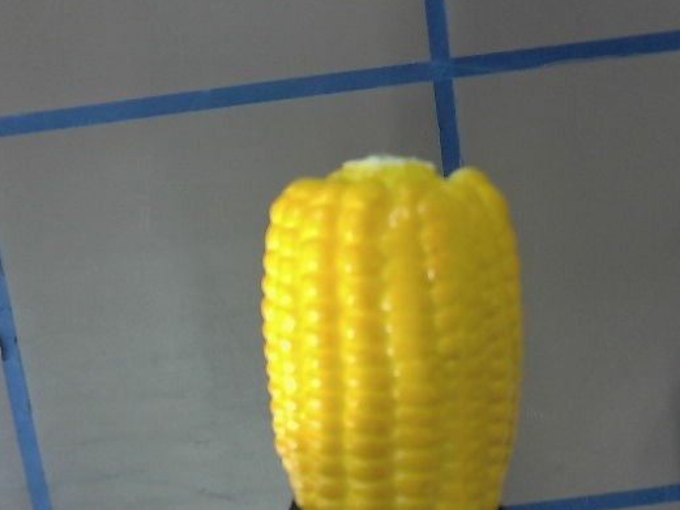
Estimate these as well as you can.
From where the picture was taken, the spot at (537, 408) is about 0.320 meters away.
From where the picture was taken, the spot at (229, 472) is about 0.323 meters away.
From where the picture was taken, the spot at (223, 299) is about 0.314 meters away.
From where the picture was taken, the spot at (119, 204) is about 0.309 meters away.
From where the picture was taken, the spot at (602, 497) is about 0.325 meters away.
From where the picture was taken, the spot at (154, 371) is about 0.317 meters away.
